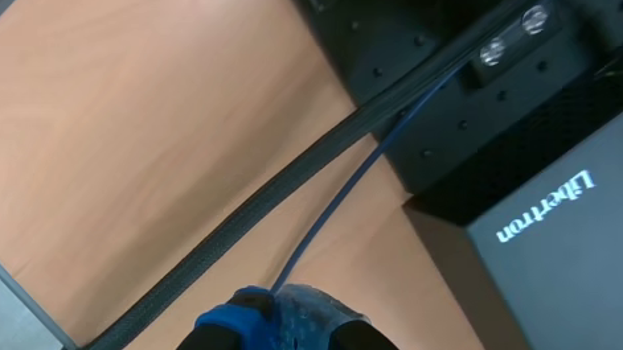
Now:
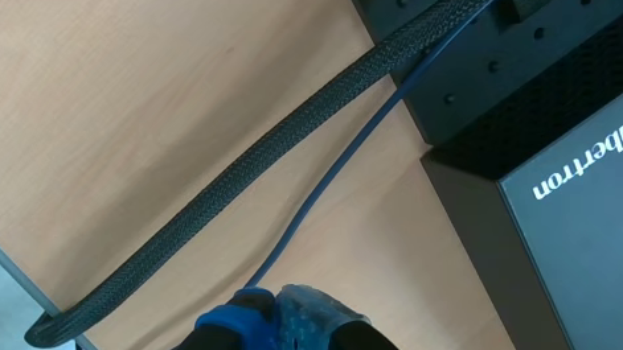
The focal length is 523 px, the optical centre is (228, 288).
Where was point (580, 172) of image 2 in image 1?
[538, 218]
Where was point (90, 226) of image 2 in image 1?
[105, 270]
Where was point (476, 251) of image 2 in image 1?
[457, 288]
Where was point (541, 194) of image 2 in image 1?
[505, 238]
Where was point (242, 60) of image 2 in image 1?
[239, 124]
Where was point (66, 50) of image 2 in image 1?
[86, 119]
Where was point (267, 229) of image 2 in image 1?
[265, 271]
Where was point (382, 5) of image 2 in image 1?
[361, 75]
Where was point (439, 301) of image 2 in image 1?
[427, 335]
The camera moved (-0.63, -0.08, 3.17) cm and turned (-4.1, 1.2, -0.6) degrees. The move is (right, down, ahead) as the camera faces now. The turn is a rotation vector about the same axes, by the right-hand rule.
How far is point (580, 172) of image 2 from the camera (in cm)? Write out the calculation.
Same point in image 1: (538, 218)
Lens distortion: small
With the camera's turn undone = (538, 218) rotated by (4.1, -1.2, 0.6) degrees = (528, 184)
Parallax in x = 528 − 580 = -52 px
Pixels from centre = 528 − 228 = 300 px
Depth = (focal length × move right − pixels from centre × move ahead) ÷ parallax = (523 × (-0.63) − 300 × 3.17) ÷ (-52) = (-329.49 − 951) ÷ (-52) = -1280.49 ÷ (-52) = 24.6 cm
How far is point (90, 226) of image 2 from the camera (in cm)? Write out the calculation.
Same point in image 1: (105, 270)
Lens distortion: small
With the camera's turn undone = (105, 270) rotated by (4.1, -1.2, 0.6) degrees = (93, 231)
Parallax in y = 231 − 226 = 5 px, too small to triangulate
Estimated depth ≈ 29.3 cm
